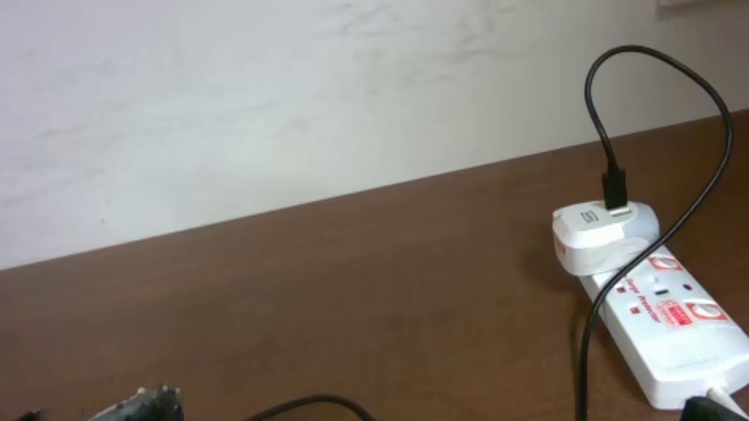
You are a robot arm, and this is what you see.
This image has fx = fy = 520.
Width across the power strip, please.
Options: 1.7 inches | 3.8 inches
3.8 inches
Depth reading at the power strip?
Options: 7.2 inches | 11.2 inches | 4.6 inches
11.2 inches
